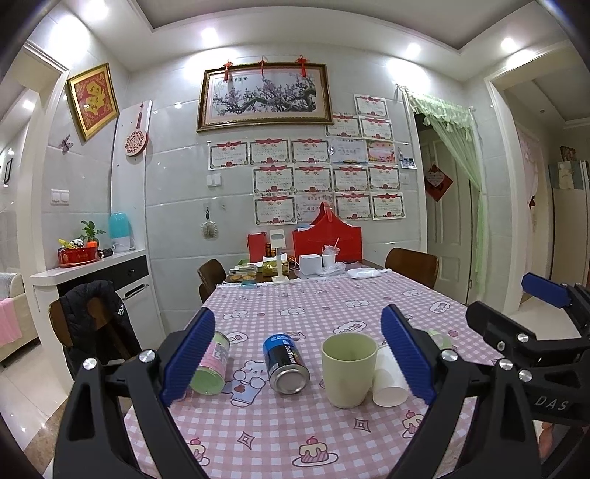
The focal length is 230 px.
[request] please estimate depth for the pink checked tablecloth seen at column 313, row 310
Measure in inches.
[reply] Approximately 26.9 in.
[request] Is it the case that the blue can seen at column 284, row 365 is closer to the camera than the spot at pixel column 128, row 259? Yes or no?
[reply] Yes.
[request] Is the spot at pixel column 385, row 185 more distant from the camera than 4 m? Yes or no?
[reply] No.
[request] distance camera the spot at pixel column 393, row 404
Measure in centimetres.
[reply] Approximately 25.5 cm.
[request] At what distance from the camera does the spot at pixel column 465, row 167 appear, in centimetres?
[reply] Approximately 158.7 cm.
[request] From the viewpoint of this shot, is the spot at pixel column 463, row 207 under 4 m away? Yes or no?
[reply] Yes.
